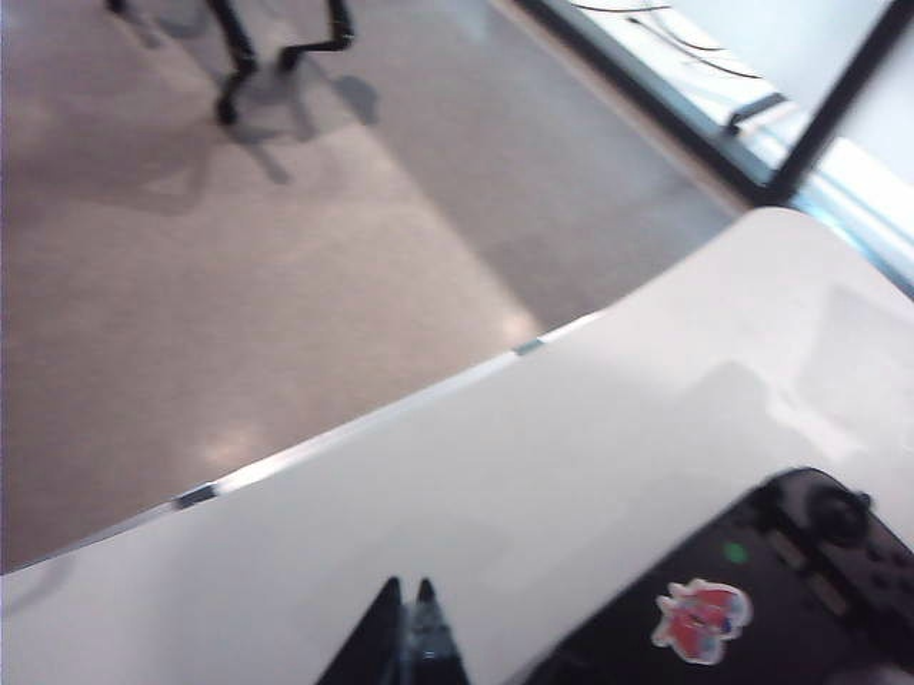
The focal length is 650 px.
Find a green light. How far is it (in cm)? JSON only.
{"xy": [734, 552], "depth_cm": 31.6}
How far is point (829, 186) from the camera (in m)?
1.50
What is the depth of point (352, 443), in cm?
34.4
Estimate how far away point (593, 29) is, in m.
1.84
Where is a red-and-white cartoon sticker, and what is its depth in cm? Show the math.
Pixel: (706, 614)
Opposite edges: (663, 616), (741, 628)
Apparent size = sqrt((741 - 663)**2 + (628 - 616)**2) = 79 px
Physical size ~ 3.7 cm
Depth = focal length * physical size / apparent size = 650 * 3.7 / 79 = 30.4 cm
